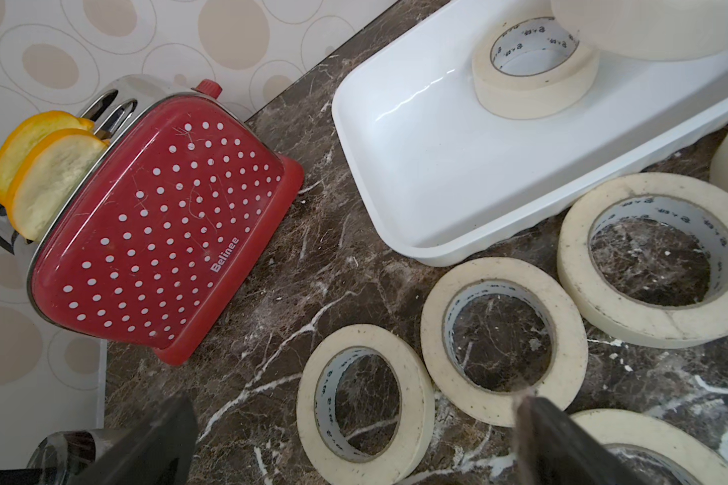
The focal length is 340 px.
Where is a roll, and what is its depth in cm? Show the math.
Position in the image: (675, 200)
Edge pixels: (660, 347), (677, 175)
Size in the image = sqrt((677 - 660)^2 + (347 - 175)^2) = 173 px
Physical size ≈ 11.7 cm
Distance = focal length * physical size / size in the image = 340 * 11.7 / 173 = 23.0 cm
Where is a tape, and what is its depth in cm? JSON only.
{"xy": [357, 472], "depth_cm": 25.7}
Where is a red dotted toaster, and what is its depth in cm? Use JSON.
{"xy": [146, 255], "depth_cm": 32.6}
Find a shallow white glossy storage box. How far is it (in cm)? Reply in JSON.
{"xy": [464, 175], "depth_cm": 35.9}
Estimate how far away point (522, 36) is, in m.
0.374
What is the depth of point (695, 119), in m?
0.224
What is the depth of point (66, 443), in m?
0.300
